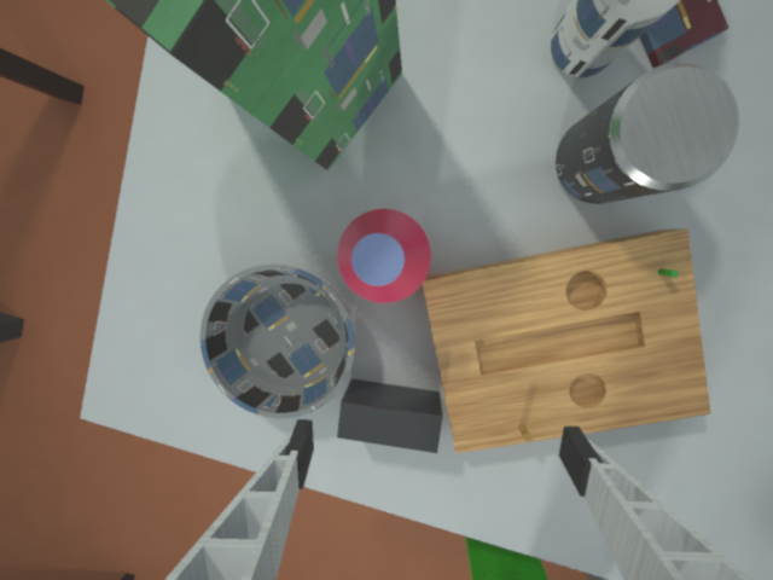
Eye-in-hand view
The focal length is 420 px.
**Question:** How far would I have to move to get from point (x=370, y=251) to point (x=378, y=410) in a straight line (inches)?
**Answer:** roughly 6.2 inches

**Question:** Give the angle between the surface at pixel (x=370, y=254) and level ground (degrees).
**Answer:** roughly 0 deg

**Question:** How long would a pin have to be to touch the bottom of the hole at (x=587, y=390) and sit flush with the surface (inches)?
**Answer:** roughly 0.4 inches

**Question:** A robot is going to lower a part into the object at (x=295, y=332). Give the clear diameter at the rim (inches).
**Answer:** roughly 4.8 inches

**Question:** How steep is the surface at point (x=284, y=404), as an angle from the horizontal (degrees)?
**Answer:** roughly 74 deg

